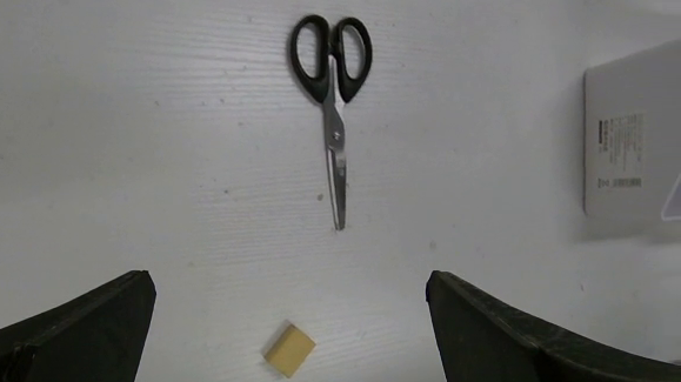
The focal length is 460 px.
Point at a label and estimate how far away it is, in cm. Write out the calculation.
Position in the image: (632, 145)
Endpoints: (621, 116), (621, 188)
Size in pixels = 188 − 116 = 72 px
True size ≈ 6.3 cm
Distance from the camera = focal length × true size / size in pixels = 460 × 6.3 / 72 = 40.2 cm
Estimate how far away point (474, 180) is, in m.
0.394
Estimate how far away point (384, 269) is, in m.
0.368
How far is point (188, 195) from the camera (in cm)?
31.3
